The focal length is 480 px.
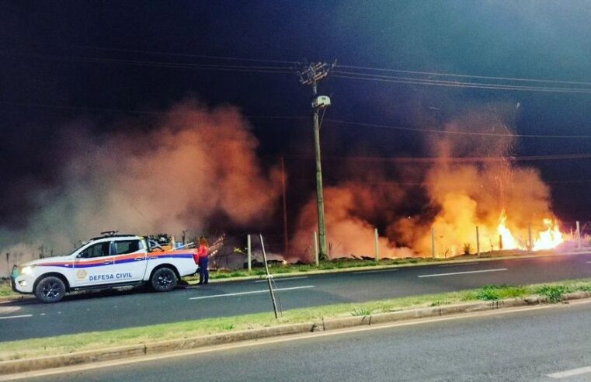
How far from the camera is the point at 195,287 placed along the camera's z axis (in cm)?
1490

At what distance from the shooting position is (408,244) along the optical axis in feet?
143

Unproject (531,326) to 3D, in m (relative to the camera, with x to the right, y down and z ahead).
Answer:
(3.82, 2.19, 7.69)

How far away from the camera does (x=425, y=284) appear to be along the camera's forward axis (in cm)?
1307

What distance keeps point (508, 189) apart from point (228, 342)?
43123 millimetres

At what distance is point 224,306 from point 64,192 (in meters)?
21.6

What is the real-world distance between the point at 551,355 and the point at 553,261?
14.5 metres

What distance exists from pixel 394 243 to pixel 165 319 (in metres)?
35.7

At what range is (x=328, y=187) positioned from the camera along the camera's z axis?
133 feet

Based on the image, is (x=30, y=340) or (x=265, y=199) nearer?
(x=30, y=340)

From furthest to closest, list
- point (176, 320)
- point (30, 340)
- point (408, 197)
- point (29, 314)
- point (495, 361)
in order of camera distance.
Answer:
point (408, 197)
point (29, 314)
point (176, 320)
point (30, 340)
point (495, 361)

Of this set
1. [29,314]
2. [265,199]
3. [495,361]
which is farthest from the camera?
[265,199]

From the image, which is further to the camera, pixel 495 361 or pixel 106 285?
pixel 106 285

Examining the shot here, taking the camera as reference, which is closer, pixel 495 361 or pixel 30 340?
pixel 495 361

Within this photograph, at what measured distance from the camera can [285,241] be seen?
36250 millimetres

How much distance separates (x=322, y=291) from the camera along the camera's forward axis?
12.5 meters

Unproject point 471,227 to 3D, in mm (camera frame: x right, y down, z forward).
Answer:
(16220, 3394, 43750)

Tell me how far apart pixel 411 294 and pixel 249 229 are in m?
24.2

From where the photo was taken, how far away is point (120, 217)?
96.6ft

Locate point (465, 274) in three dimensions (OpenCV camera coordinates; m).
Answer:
(5.40, 2.65, 15.09)

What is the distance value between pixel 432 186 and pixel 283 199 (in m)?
15.6

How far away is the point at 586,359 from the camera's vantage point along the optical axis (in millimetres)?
5742

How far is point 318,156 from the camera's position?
76.6ft
